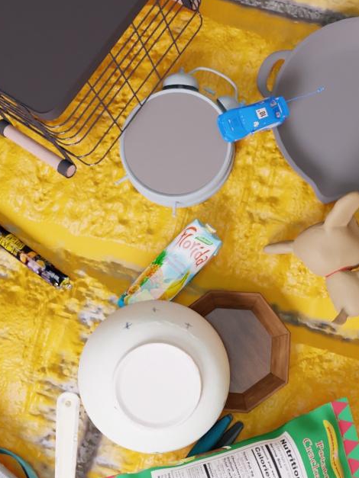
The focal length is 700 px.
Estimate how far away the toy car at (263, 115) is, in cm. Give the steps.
Edge pixels: (218, 128), (323, 89)
Real span ≈ 11.2 cm
Span in the image = √((323 - 218)² + (128 - 89)²) = 112 px
Depth = focal length · real span / span in the image = 700 · 11.2 / 112 = 70.0 cm
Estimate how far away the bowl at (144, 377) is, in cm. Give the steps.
Edge pixels: (153, 300), (153, 453)
Real span ≈ 14.8 cm
Span in the image = 453 - 300 = 153 px
Depth = focal length · real span / span in the image = 700 · 14.8 / 153 = 67.7 cm
